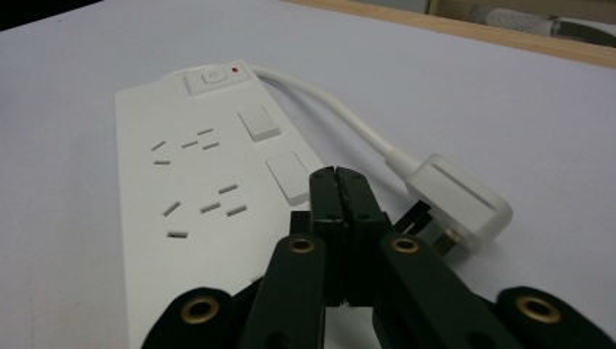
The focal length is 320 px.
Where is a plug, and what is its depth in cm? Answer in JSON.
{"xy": [471, 213], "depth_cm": 10.7}
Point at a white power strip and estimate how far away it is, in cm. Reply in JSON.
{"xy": [218, 160], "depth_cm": 14.3}
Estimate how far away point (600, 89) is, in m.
0.209
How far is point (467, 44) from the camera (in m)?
0.267
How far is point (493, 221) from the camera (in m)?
0.104
